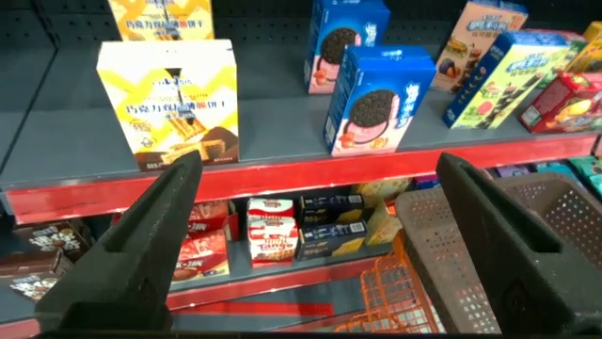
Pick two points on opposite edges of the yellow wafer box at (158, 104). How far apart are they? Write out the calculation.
Physical size ≈ 11.1 cm
Endpoints: (112, 106), (237, 103)
Size in the image = sqrt((237 - 112)^2 + (106 - 103)^2) = 125 px
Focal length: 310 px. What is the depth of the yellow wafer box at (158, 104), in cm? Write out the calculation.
Depth = focal length * physical size / size in the image = 310 * 11.1 / 125 = 27.5 cm
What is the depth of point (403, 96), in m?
0.342
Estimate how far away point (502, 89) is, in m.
0.419
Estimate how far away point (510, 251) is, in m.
0.080
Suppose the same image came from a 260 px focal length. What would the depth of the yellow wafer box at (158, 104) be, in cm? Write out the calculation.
Depth = focal length * physical size / size in the image = 260 * 11.1 / 125 = 23.1 cm
